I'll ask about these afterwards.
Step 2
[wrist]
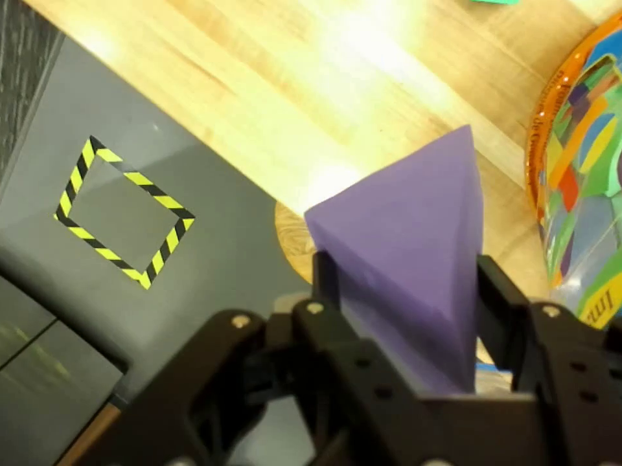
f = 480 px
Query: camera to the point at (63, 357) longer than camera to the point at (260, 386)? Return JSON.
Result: {"estimate": true}
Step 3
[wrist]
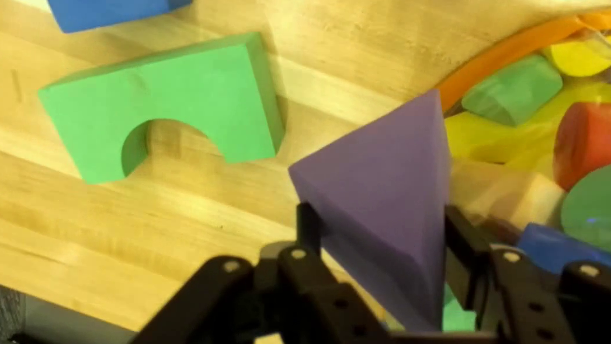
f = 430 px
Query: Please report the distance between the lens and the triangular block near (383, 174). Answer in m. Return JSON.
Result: {"estimate_m": 0.155}
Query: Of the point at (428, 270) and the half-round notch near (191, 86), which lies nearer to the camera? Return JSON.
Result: {"estimate": "point at (428, 270)"}
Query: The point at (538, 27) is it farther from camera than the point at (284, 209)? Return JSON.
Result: {"estimate": false}
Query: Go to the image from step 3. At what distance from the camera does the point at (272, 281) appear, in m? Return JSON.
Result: {"estimate_m": 0.118}
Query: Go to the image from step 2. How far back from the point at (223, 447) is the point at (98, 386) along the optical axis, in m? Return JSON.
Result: {"estimate_m": 2.022}
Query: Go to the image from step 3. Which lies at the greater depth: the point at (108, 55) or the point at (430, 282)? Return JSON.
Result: {"estimate": "point at (108, 55)"}
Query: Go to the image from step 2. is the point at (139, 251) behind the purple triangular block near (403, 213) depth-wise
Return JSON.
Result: {"estimate": true}
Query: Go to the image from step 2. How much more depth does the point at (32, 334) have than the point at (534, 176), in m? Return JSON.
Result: {"estimate_m": 1.640}
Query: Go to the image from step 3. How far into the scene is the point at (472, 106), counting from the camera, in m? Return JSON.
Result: {"estimate_m": 0.258}
